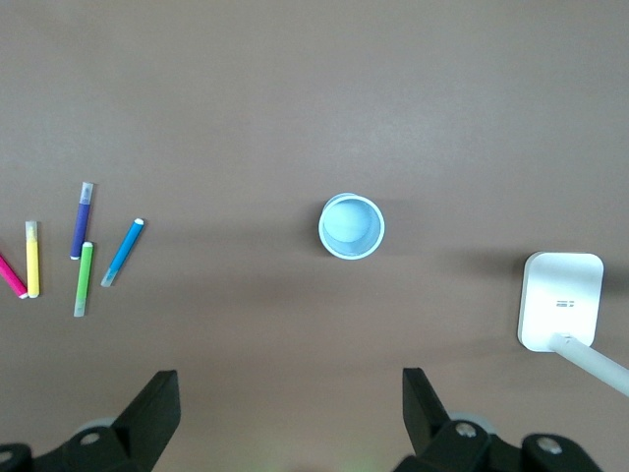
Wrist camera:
what is distance of the blue cup at (351, 226) to the camera
Report lengths in meters.
0.619

what is distance of the blue marker at (123, 252) to the camera
Report lengths in meters.
0.631

what is distance of the surface at (412, 64) to the camera
Report lengths in meters.
0.583

what is distance of the surface at (131, 64) to the camera
Report lengths in meters.
0.595

